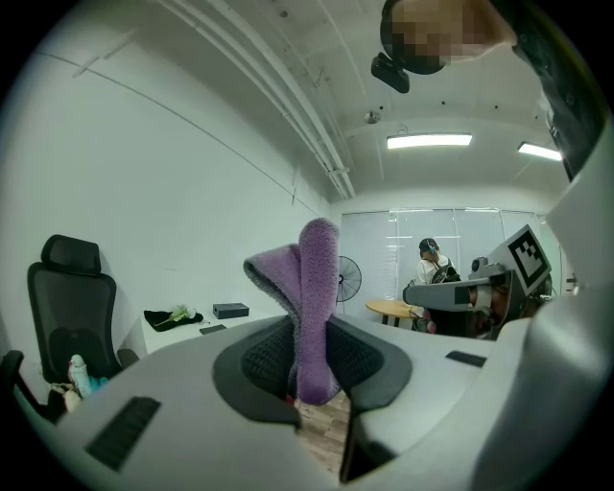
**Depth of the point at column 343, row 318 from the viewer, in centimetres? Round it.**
9cm

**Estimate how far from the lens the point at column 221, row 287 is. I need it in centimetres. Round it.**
107cm

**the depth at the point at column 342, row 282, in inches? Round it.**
99in

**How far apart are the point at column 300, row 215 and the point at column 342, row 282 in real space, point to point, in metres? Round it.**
1.38m

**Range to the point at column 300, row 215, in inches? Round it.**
83in

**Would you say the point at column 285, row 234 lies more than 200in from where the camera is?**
No

